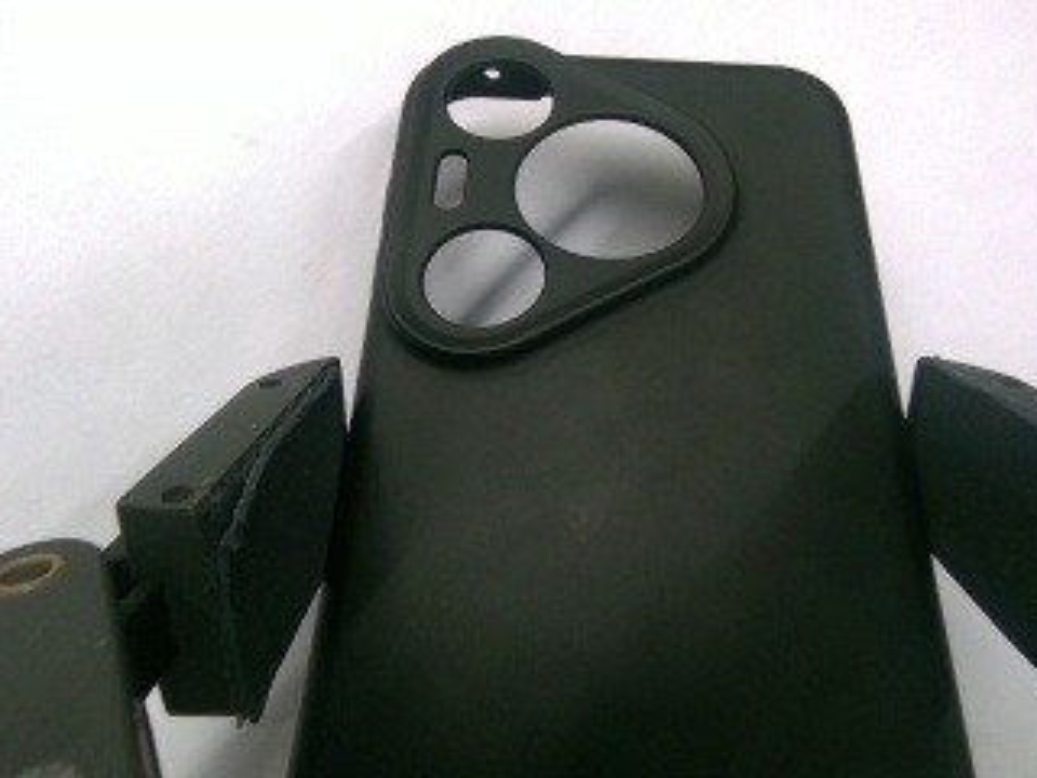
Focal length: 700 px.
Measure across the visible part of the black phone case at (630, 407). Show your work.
Physical size ≈ 7.1 cm
Endpoints: (356, 406), (897, 409)
Size in the image = √((897 - 356)² + (409 - 406)²) = 541 px
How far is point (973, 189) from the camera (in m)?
0.15
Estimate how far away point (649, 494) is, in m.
0.09
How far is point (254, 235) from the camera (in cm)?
13.0
